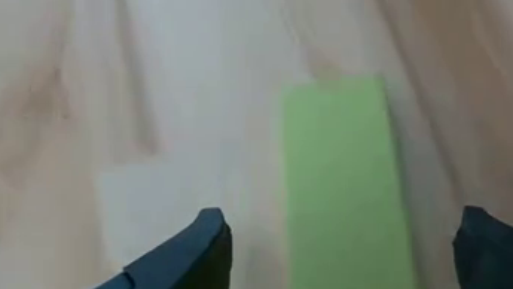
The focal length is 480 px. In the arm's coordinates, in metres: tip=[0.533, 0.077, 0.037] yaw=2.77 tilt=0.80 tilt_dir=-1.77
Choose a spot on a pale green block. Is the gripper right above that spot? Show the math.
Pale green block: at (354, 285)
Spot straight below the gripper: (348, 253)
Gap right in the image ≈ 0.001 m
Gap up in the image ≈ -0.008 m
Image right, in the arm's axes = (cos(yaw), sin(yaw)) = (cos(2.77), sin(2.77)) = (-0.932, 0.363)
Image up, in the arm's axes = (-sin(yaw), cos(yaw)) = (-0.363, -0.932)
Move = gap right × image right + gap up × image up = 0.001 × (-0.932, 0.363) + (-0.008) × (-0.363, -0.932) = (0.002, 0.008) m
Goal = tip + move = (0.533, 0.077) + (0.002, 0.008) = (0.535, 0.085) m
Length of the move = √(0.002² + 0.008²) = 0.008 m
Lined up (within 0.02 m)? 0.008 < 0.02, so yes
